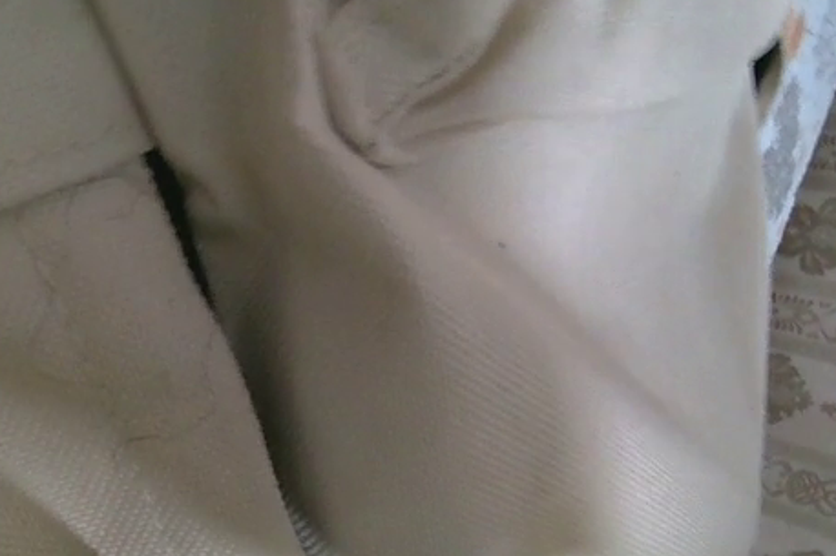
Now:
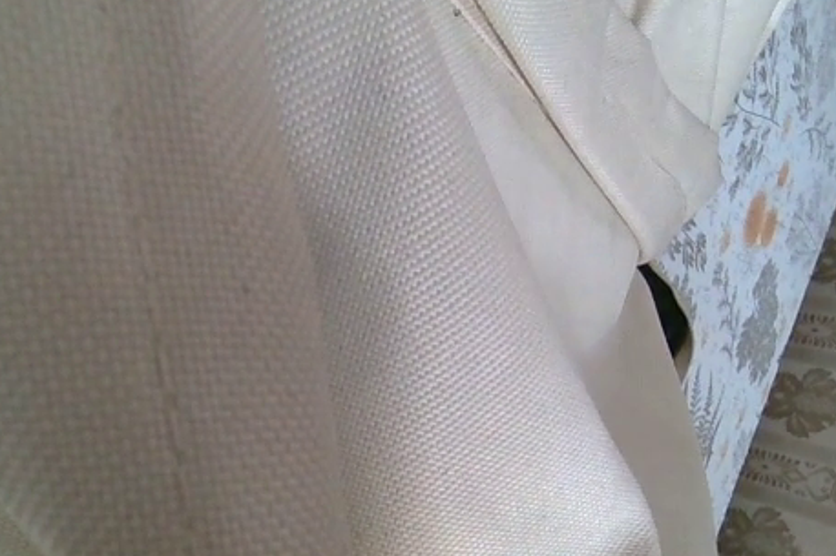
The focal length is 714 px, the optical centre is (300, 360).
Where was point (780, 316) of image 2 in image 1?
[800, 142]
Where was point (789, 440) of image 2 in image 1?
[802, 279]
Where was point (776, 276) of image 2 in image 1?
[799, 96]
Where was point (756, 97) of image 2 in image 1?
out of view
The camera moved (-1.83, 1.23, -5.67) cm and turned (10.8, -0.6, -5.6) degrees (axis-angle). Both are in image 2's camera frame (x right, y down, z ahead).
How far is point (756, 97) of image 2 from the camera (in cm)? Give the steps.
Match in image 1: out of view, so can't triangulate
Depth by eye ≈ 43.6 cm
